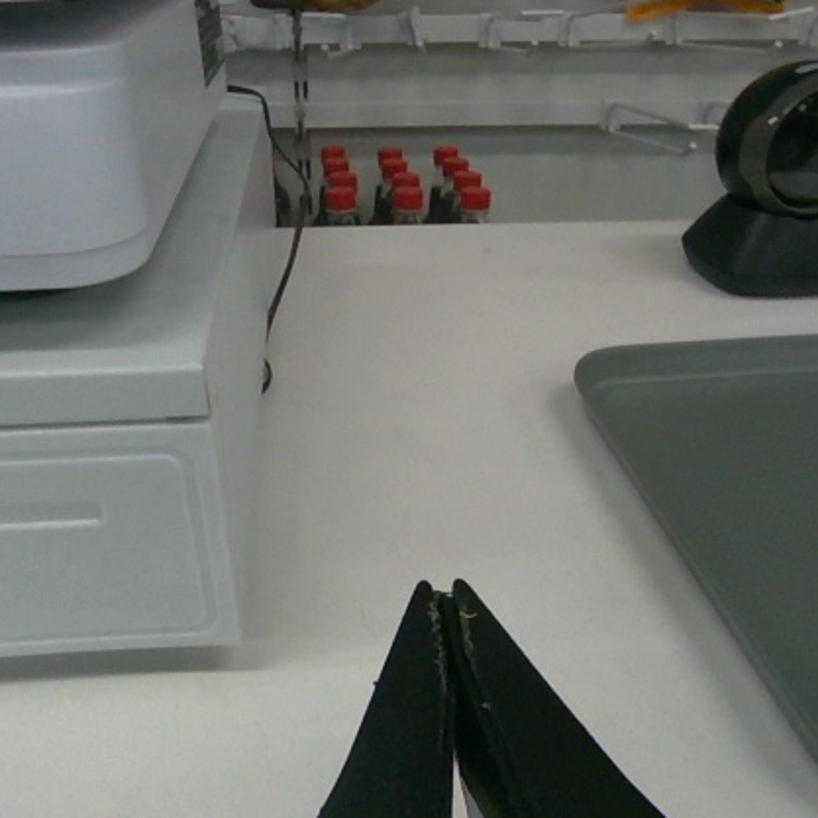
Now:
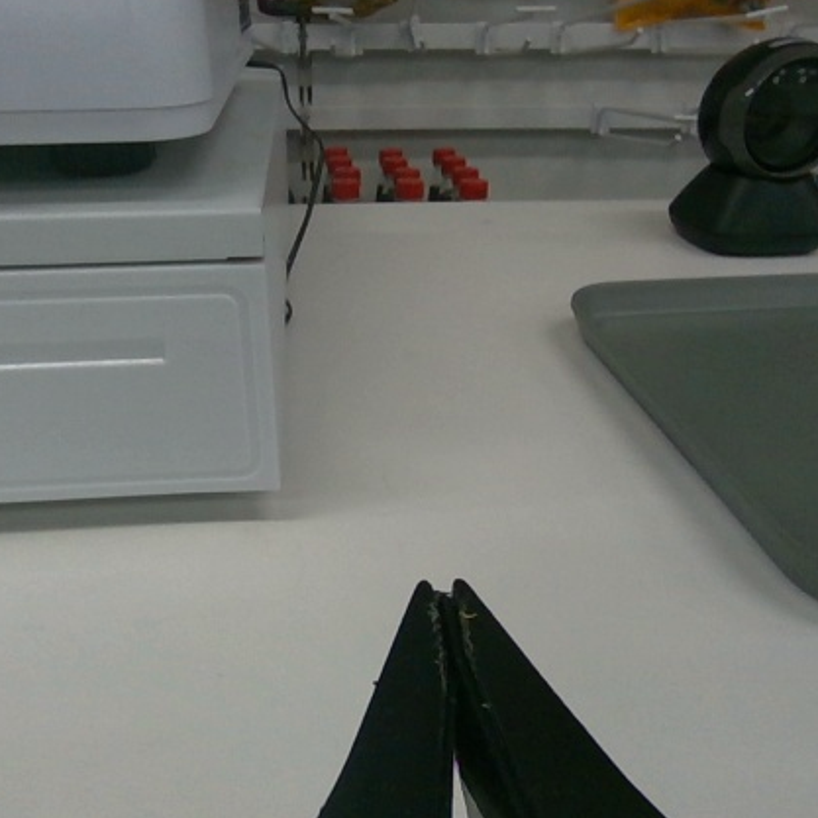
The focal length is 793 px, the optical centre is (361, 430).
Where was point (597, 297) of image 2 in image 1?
[602, 364]
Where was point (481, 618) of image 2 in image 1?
on the gripper
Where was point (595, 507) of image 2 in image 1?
[595, 649]
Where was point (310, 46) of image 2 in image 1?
[305, 39]
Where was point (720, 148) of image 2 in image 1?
[739, 179]
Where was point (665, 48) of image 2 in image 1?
[681, 39]
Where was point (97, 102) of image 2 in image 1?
[4, 249]
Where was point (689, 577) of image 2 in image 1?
[700, 755]
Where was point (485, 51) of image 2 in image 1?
[489, 45]
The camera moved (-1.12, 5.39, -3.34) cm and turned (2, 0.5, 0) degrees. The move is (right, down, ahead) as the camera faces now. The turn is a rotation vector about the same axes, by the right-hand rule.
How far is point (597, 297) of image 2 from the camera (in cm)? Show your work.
In image 1: (602, 364)
Lens distortion: small
Without the rotation = (602, 364) rotated by (-2, -0.5, 0) degrees = (594, 392)
Disparity in y = 392 - 297 = 95 px
Pixels from centre = 392 - 430 = -38 px
Depth = (focal length * move down - pixels from centre * move ahead) / disparity = (793 * 5.39 - (-38) * (-3.34)) / 95 = (4274.27 - 126.92) / 95 = 4147.35 / 95 = 43.7 cm
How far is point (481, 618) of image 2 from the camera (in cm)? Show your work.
In image 1: it moves with the camera, so can't triangulate
Depth: about 8.9 cm
